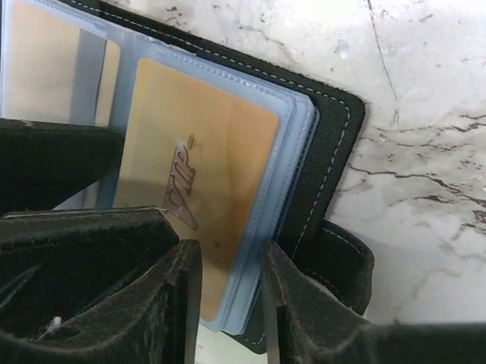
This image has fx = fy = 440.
- Where would the gold credit card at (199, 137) be in the camera's coordinate system (x right, y down, z forward)? Give x, y, z in inches.
= (-0.6, -0.8, 5.8)
